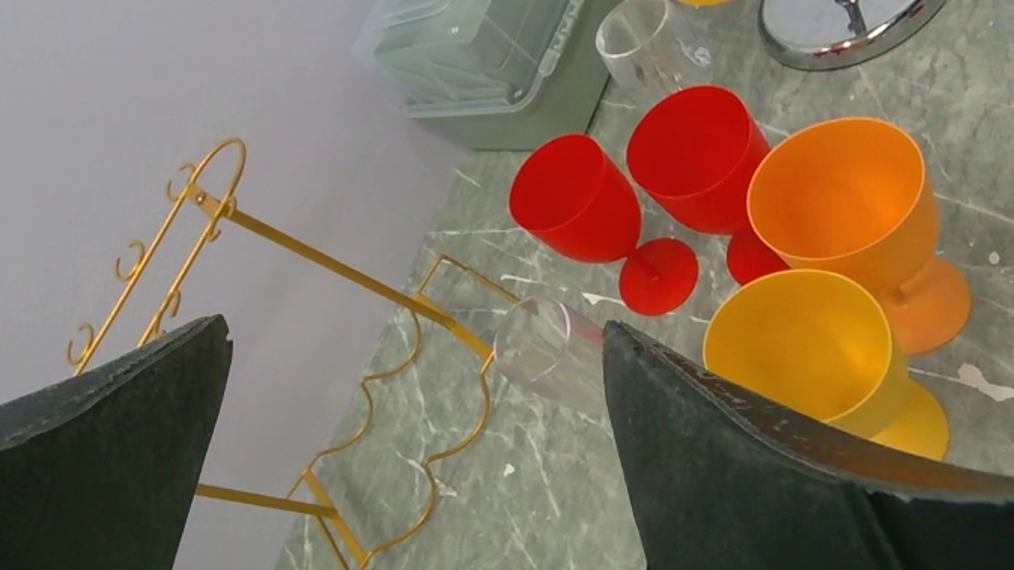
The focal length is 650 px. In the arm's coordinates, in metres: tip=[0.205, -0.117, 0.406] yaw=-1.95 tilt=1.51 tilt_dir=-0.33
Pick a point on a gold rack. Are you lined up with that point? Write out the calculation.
Gold rack: at (217, 208)
Going straight down, the gripper lands at: (881, 562)
Offset right in the picture ≈ -0.275 m
Offset up in the picture ≈ 0.224 m
Picture right, in the arm's axes = (cos(yaw), sin(yaw)) = (cos(-1.95), sin(-1.95)) = (-0.370, -0.929)
Picture up, in the arm's axes = (-sin(yaw), cos(yaw)) = (0.929, -0.370)
Move = offset right × picture right + offset up × picture up = -0.275 × (-0.370, -0.929) + 0.224 × (0.929, -0.370) = (0.310, 0.173) m
Goal = tip + move = (0.205, -0.117) + (0.310, 0.173) = (0.515, 0.056) m
Distance to move = √(0.310² + 0.173²) = 0.355 m
Lined up (within 0.02 m)? 0.355 ≥ 0.02, so no
